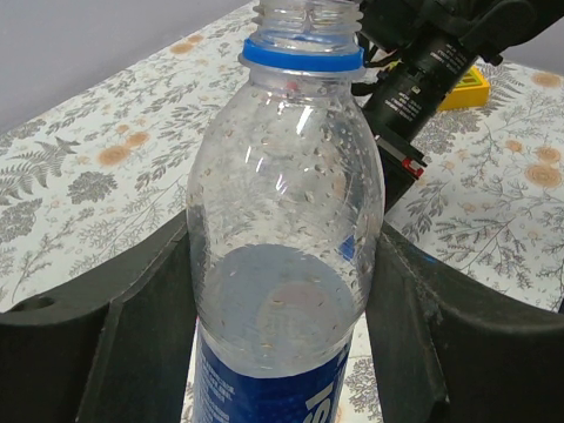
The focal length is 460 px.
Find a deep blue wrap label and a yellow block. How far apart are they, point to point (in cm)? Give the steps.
Deep blue wrap label: pixel (237, 407), depth ≈ 12.8 cm
Yellow block: pixel (472, 89), depth ≈ 61.5 cm
Offset in the image plane ≈ 31.2 cm
Depth offset = 61.5 - 12.8 = 48.7 cm
Distance = √(offset in the image plane² + depth offset²) = √(31.2² + 48.7²) = 57.8 cm
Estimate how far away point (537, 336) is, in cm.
4.2
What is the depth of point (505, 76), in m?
0.685
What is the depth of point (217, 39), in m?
0.837
